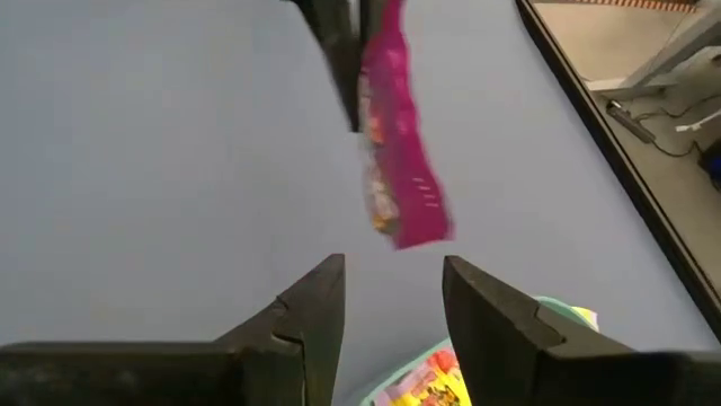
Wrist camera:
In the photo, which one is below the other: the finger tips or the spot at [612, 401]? the spot at [612, 401]
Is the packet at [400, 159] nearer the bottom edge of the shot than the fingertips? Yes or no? no
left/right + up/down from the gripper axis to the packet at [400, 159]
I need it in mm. 2 right, 25 up
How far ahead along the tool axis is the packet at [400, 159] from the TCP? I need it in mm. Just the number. 31
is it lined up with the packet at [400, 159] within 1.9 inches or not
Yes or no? yes
